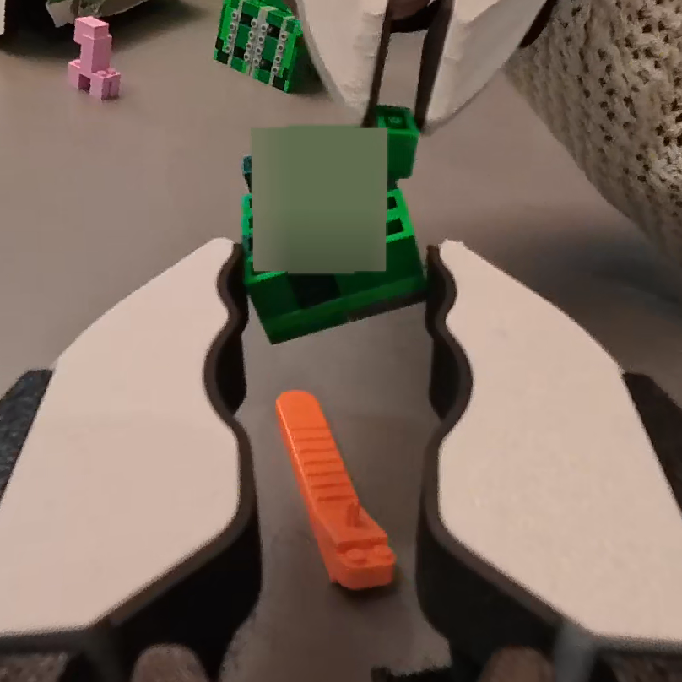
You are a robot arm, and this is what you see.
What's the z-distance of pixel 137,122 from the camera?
Approx. 14.7 inches.
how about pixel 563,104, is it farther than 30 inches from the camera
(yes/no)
No.
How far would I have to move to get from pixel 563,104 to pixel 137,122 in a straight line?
Approx. 8.9 inches.
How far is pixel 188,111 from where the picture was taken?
Approx. 16.0 inches.
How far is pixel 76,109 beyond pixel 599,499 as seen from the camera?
Approx. 11.3 inches.
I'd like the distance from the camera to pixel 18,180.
Approx. 11.7 inches.
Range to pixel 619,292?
Approx. 15.2 inches.
